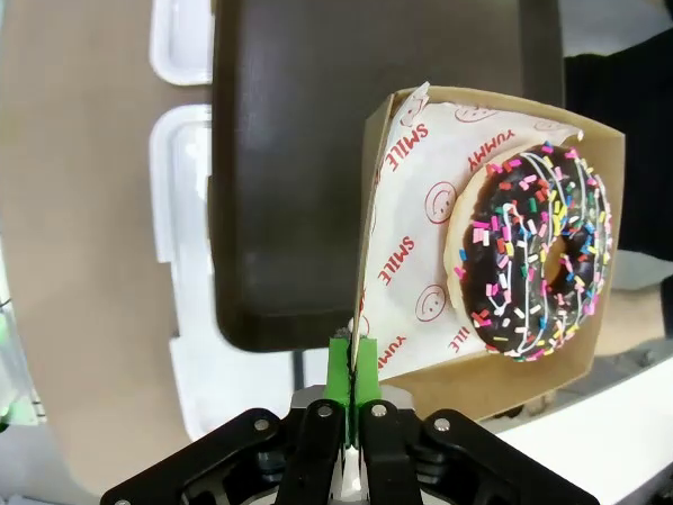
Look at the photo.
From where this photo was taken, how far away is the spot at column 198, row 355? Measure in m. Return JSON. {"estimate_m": 0.505}
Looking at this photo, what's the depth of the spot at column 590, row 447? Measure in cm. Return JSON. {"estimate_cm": 84.2}
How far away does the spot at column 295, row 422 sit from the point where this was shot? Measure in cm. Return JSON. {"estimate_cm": 10.2}
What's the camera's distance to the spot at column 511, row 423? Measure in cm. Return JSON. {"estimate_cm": 73.0}
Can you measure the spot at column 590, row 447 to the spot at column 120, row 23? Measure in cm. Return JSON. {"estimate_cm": 130.8}
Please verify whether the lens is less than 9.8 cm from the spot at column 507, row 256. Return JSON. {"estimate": false}
